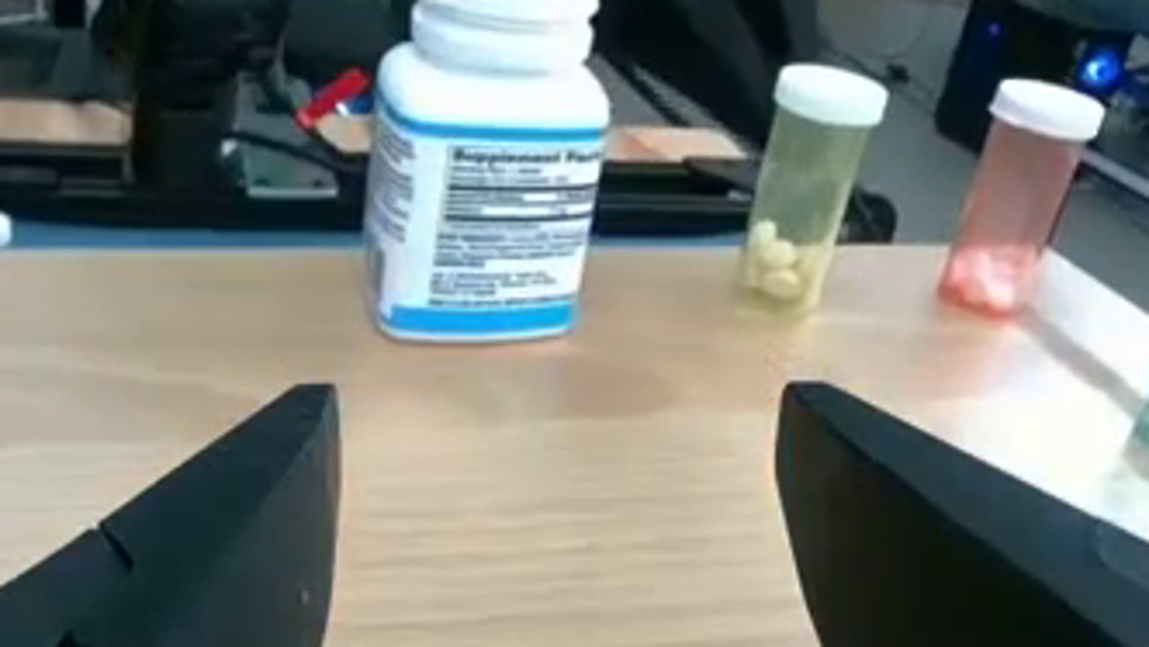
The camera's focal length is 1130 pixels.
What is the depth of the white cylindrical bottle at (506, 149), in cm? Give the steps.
Real span ≈ 4.9 cm
Edge pixels: (374, 140), (599, 156)
Span in pixels = √((599 - 374)² + (156 - 140)²) = 226 px
Depth = focal length · real span / span in pixels = 1130 · 4.9 / 226 = 24.5 cm
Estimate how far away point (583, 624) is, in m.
0.192
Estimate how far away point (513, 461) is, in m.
0.229
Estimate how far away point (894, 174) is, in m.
3.319
